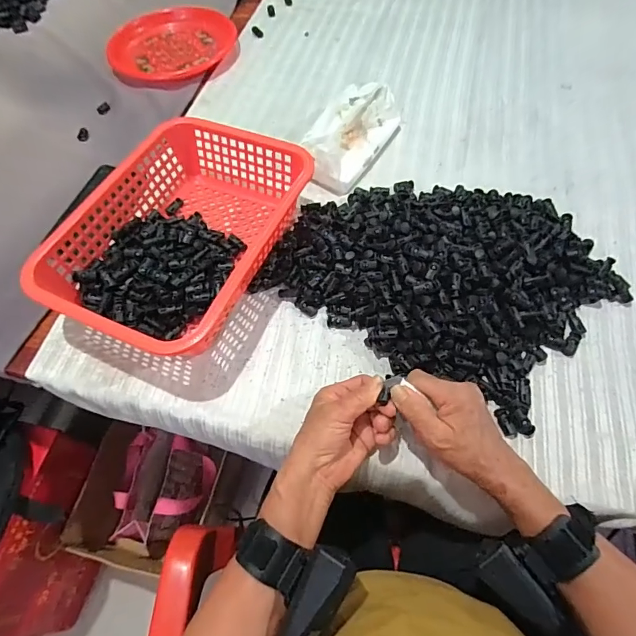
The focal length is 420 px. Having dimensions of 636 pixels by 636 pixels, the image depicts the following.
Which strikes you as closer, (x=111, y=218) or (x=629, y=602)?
(x=629, y=602)

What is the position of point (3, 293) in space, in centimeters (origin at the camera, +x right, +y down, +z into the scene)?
(-38.0, -3.0, 50.6)

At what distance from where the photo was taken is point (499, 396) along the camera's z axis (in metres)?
0.42

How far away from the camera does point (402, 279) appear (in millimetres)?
452

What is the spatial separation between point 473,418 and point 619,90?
606mm

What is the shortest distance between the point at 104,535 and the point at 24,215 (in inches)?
21.50

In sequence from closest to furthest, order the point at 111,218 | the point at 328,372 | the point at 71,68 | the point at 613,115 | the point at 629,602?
1. the point at 629,602
2. the point at 328,372
3. the point at 111,218
4. the point at 613,115
5. the point at 71,68

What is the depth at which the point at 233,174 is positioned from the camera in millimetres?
561

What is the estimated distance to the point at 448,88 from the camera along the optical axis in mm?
665

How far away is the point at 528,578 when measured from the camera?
1.098 ft

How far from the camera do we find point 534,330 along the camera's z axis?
44.7 centimetres

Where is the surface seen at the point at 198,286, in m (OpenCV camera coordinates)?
(-0.134, -0.036, 0.474)

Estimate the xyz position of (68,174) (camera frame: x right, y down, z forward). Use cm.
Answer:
(-36.2, -20.9, 61.0)

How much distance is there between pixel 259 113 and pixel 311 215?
24.3cm

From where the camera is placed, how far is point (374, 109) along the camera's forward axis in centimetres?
59.2

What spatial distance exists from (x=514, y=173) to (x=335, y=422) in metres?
0.43

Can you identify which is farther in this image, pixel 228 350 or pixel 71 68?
pixel 71 68

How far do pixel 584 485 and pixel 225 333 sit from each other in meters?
0.39

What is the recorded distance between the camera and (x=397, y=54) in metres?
0.72

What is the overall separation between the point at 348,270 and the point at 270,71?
0.45 meters

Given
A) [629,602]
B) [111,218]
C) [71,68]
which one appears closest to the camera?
[629,602]

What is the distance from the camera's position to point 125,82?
710 mm

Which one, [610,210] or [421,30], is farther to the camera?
[421,30]
